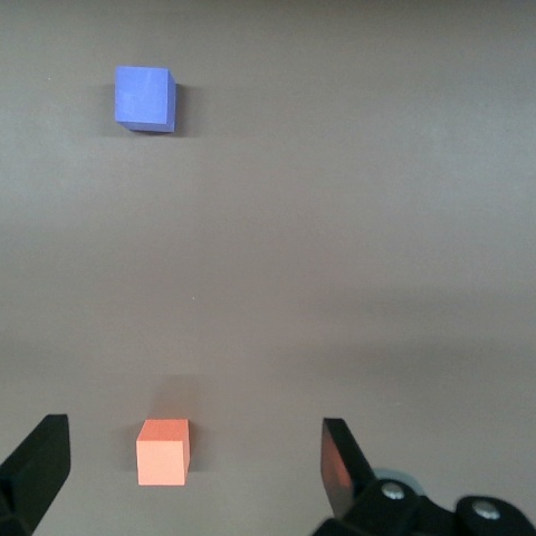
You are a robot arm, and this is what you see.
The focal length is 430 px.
What vertical offset, in the gripper frame, lies between the blue block at (144, 95) and the gripper's approach axis?
0.217 metres up
How far must the jaws travel forward to reach the level of the orange block at (162, 443)?
0.371 metres
If the end effector should aim straight at the orange block at (162, 443), what in-plane move is needed?
0.071 metres left, then 0.210 metres down
